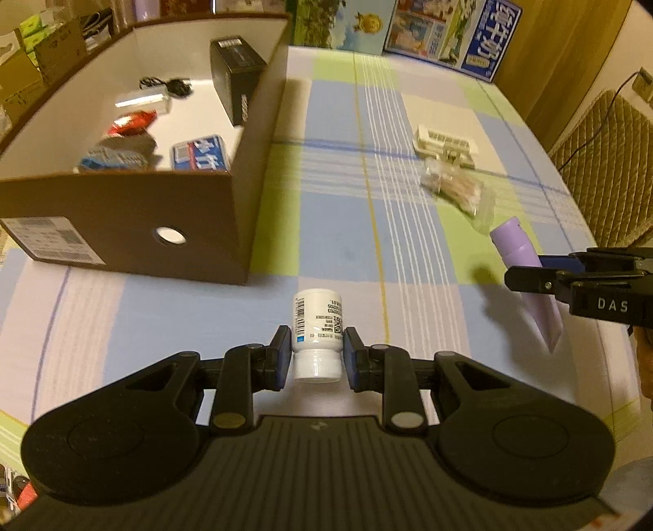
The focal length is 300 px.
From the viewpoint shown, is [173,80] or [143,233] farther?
[173,80]

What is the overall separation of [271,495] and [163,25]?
50.8 centimetres

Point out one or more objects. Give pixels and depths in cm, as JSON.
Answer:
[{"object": "brown cardboard box", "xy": [122, 220], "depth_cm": 16.2}, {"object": "purple tube", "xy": [516, 245], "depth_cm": 19.5}, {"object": "small white bottle", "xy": [317, 322], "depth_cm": 14.5}]

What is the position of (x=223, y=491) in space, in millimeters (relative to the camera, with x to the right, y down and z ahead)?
(-16, 40, 39)

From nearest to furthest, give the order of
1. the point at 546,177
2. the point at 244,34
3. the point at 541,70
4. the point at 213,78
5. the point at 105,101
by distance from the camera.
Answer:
the point at 105,101
the point at 244,34
the point at 213,78
the point at 546,177
the point at 541,70

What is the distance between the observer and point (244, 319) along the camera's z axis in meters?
0.22

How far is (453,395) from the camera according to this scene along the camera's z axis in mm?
70

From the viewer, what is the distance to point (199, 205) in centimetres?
15.2

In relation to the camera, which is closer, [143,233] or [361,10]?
[143,233]

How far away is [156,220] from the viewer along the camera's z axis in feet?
0.53

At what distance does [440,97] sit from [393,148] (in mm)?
217

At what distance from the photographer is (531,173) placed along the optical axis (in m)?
0.39

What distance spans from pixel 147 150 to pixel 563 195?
599mm

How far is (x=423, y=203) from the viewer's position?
12.30 inches

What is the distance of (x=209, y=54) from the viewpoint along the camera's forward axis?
13.94 inches

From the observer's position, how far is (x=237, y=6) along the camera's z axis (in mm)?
404

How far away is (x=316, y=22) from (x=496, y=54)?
16.12 inches

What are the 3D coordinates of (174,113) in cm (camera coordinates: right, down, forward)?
(-19.4, -19.5, 34.3)
